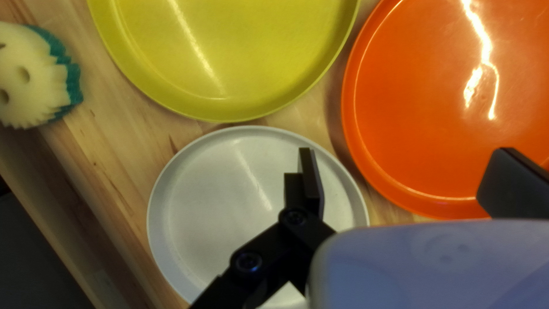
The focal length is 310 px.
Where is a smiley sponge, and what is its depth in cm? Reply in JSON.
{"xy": [41, 94], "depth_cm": 29.8}
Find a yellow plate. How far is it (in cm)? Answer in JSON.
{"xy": [224, 58], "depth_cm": 30.8}
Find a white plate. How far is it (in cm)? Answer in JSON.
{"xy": [216, 202], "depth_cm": 35.6}
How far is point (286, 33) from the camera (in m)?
0.295
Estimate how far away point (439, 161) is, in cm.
31.9
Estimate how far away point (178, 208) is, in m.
0.362
